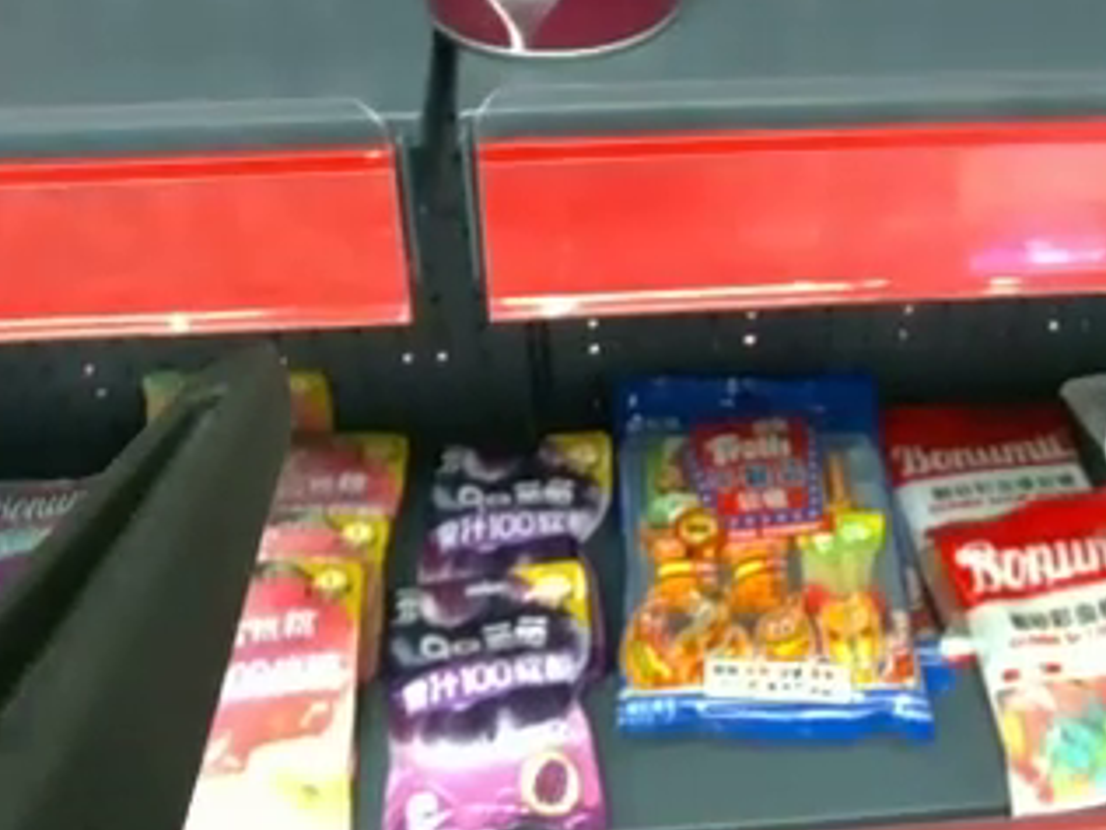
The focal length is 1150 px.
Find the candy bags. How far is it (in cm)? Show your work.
Location: (740, 565)
Edges: (626, 556), (896, 560)
Apparent size = sqrt((896 - 626)**2 + (560 - 556)**2) = 270 px
Physical size ~ 15.0 cm
Distance from the camera = focal length * physical size / apparent size = 1150 * 15.0 / 270 = 63.9 cm
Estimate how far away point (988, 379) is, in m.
0.757
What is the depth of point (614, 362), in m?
0.714
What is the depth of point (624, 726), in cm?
59.0
